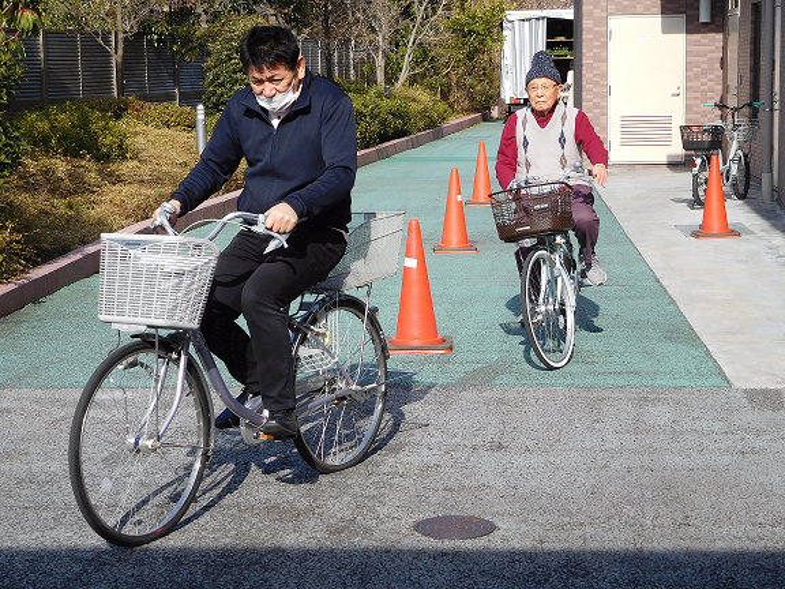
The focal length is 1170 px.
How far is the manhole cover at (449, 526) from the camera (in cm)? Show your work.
Edges: (414, 527), (495, 527)
Physical size: about 31.6 cm
Size in the image = 495 - 414 = 81 px
Depth = focal length * physical size / size in the image = 1170 * 31.6 / 81 = 456.4 cm
